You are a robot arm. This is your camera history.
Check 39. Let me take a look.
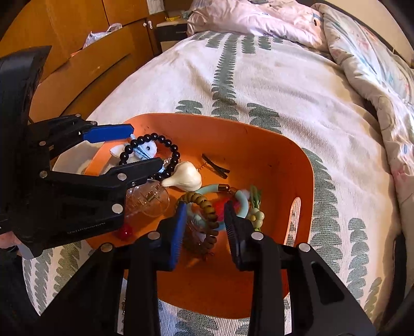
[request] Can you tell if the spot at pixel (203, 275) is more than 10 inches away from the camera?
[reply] no
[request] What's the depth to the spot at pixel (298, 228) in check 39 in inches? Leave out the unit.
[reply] 3.7
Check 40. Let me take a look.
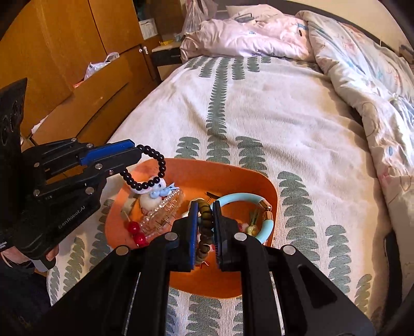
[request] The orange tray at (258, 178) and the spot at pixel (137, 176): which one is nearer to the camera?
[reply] orange tray at (258, 178)
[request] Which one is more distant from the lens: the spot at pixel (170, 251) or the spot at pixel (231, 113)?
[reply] spot at pixel (231, 113)
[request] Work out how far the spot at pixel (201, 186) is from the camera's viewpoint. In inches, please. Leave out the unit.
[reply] 9.6
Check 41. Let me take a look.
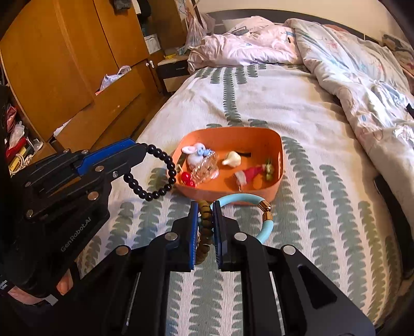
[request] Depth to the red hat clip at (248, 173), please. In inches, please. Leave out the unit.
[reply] 11.5
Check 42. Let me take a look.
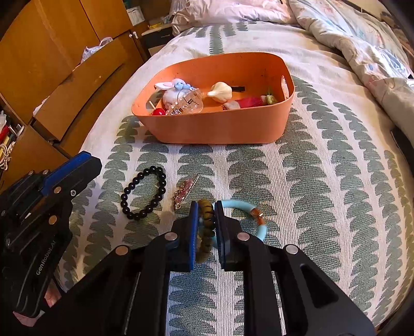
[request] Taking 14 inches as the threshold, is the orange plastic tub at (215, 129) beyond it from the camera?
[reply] no
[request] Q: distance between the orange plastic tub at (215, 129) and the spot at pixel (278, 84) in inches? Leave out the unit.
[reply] 5.2
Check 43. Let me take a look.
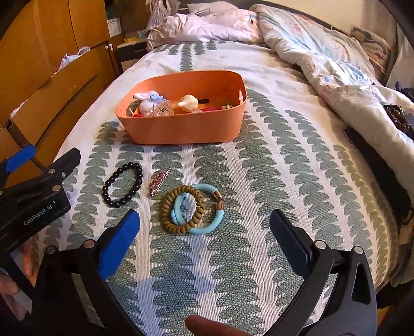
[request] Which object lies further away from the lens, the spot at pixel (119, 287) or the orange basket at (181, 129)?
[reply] orange basket at (181, 129)
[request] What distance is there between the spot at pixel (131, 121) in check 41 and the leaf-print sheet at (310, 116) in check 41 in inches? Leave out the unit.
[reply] 46.5
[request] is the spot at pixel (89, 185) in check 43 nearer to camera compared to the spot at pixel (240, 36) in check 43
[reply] yes
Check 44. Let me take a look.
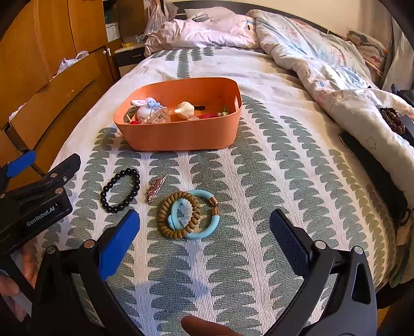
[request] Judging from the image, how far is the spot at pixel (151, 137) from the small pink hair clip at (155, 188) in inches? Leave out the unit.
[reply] 2.8
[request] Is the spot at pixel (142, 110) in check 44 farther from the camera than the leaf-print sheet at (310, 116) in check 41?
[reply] no
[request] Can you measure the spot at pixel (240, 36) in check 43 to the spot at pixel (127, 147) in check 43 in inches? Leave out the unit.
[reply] 36.1
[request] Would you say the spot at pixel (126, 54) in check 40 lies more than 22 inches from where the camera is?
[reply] yes
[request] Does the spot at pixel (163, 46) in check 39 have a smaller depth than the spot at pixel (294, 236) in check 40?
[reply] no
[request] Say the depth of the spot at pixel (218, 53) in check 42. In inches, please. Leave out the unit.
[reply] 14.8
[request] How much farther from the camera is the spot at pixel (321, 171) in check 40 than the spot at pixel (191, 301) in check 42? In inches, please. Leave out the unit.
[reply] 4.5
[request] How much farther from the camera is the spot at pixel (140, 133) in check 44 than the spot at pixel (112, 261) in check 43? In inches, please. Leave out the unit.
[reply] 5.8
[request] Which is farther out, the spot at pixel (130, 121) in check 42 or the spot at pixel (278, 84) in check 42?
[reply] spot at pixel (130, 121) in check 42
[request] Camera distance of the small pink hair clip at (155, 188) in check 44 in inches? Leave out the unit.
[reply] 8.2
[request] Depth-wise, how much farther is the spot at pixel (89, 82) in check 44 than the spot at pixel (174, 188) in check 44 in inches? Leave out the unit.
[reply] 24.1
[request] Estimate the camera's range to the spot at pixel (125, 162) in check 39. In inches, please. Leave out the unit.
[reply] 5.9
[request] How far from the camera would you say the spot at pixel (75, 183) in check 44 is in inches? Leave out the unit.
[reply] 8.2
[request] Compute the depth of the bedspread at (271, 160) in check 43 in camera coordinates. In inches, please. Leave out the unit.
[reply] 8.1
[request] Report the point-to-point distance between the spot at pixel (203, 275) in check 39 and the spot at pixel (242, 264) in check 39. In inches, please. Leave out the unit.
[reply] 3.5
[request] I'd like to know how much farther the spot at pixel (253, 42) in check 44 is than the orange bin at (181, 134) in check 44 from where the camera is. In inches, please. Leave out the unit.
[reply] 20.7
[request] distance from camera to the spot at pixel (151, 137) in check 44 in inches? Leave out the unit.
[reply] 8.7
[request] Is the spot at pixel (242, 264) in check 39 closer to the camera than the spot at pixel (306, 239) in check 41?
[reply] yes
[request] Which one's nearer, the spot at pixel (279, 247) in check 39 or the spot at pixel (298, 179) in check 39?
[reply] spot at pixel (279, 247) in check 39
